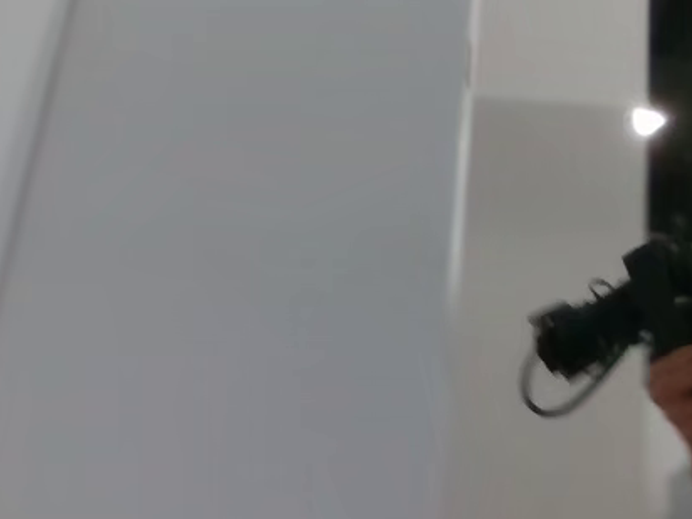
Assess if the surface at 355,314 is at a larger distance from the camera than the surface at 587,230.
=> No
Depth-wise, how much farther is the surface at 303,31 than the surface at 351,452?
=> 14.9 centimetres
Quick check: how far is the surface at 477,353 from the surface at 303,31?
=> 91.5 centimetres
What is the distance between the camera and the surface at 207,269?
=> 86.0 centimetres
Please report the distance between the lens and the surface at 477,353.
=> 174.0 centimetres
